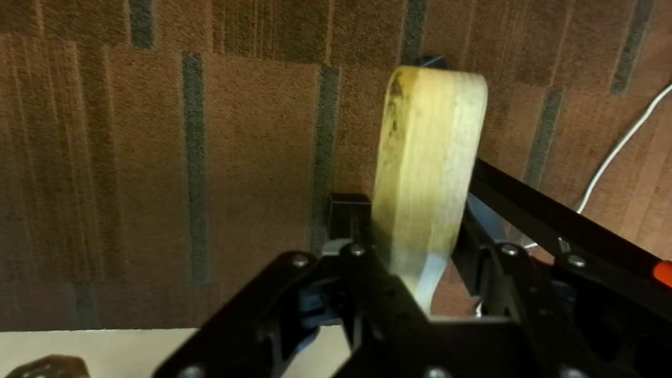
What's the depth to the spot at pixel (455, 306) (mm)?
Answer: approximately 1245 mm
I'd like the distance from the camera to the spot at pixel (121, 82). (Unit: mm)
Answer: approximately 887 mm
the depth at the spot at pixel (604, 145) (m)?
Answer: approximately 1.104 m
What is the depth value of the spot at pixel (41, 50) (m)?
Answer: approximately 0.845 m
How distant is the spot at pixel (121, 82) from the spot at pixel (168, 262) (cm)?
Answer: approximately 47.8 cm
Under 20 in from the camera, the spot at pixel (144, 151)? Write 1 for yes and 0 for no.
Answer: 0
